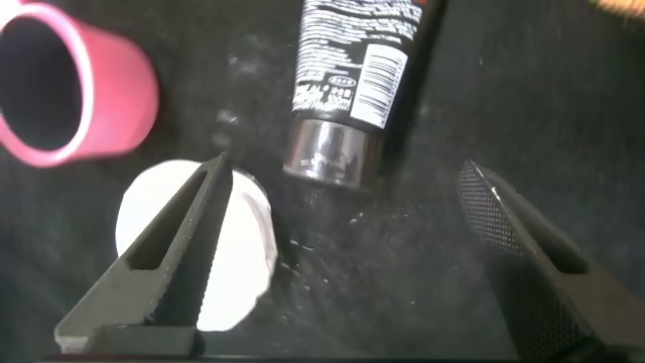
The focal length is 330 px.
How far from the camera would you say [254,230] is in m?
0.182

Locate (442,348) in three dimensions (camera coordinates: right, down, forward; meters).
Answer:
(0.073, 0.097, 0.192)

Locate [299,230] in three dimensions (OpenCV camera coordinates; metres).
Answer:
(-0.013, 0.029, 0.208)

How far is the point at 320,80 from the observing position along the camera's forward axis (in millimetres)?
149

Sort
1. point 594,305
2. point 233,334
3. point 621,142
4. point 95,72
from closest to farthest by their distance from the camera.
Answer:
point 594,305, point 621,142, point 95,72, point 233,334

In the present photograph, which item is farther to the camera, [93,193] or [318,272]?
[93,193]

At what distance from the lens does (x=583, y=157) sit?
0.155 metres

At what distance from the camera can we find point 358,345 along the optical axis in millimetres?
209

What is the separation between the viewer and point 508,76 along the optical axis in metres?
0.158

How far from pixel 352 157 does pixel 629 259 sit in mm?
143

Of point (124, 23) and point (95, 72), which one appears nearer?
point (95, 72)

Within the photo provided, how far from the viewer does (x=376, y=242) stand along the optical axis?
0.194 m

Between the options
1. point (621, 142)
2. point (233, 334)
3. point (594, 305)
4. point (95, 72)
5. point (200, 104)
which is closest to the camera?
point (594, 305)

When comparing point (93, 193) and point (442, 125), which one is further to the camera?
point (93, 193)

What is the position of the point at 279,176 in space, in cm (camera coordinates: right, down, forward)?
(-2.5, -0.5, 20.6)

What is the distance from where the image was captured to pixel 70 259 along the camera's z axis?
27.5 cm

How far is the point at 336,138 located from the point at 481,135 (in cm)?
7.8

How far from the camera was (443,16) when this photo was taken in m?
0.162

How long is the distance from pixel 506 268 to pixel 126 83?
0.218 metres

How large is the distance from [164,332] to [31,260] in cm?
32.1

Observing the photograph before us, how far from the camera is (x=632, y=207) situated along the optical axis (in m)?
0.152

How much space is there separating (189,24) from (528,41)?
19.3 centimetres

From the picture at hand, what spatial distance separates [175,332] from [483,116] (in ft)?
0.534
